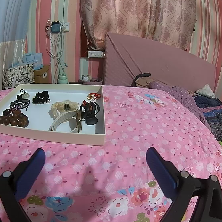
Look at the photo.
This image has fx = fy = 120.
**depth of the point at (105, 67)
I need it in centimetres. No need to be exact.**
108 centimetres

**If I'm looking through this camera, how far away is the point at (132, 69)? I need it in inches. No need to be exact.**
45 inches

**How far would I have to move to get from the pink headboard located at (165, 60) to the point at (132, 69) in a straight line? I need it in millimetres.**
434 millimetres

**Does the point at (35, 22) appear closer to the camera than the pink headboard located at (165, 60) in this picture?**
Yes

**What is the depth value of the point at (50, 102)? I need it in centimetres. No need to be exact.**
36 centimetres

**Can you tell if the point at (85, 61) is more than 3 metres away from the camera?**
No

